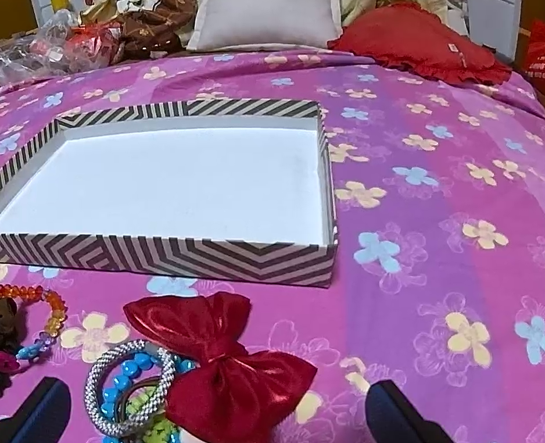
Query: Distance of the point at <192, 365> relative to the point at <315, 77>, in cm?
Result: 51.9 centimetres
Query: Estimate the distance between the camera and the point at <71, 274>. Give it in cm.
Result: 23.1 centimetres
Query: How far back from the lens is the point at <214, 378>, in cm?
Result: 14.4 centimetres
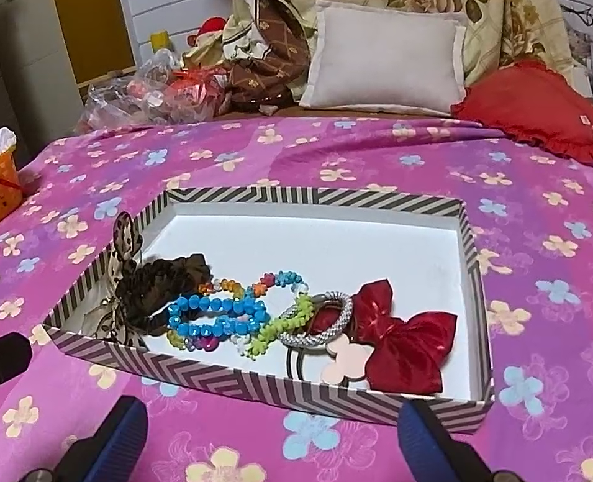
Query: Distance of the point at <497, 331> relative to the point at <326, 441>, in cm?
Result: 15.6 centimetres
Query: Estimate the distance between the camera and the point at <497, 331>. Give it in cm.
Result: 25.5 centimetres
Query: How far back from the lens is the point at <37, 433>, in cm?
Result: 20.8 centimetres
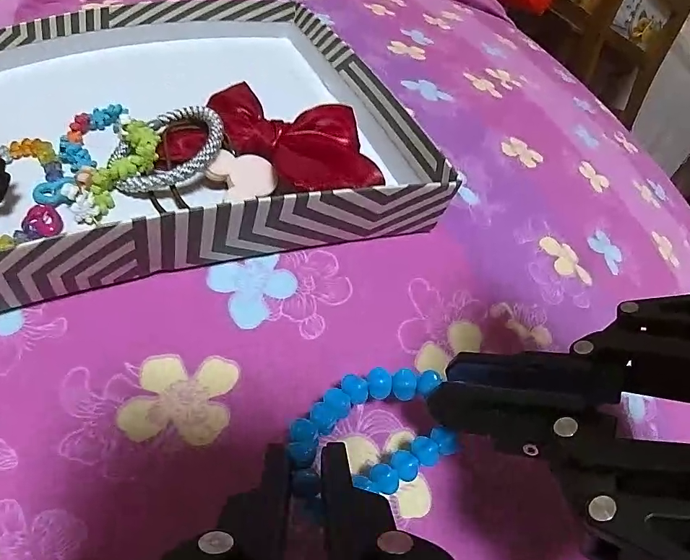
Query: Distance of the point at <631, 233> relative to the point at <373, 504>, in cm?
Result: 35.0 centimetres
Query: Estimate the distance between the camera and the point at <121, 183>. Give it in cm.
Result: 18.3 centimetres
Query: How far back from the lens is the point at <298, 308>, in cm?
Result: 18.1 centimetres
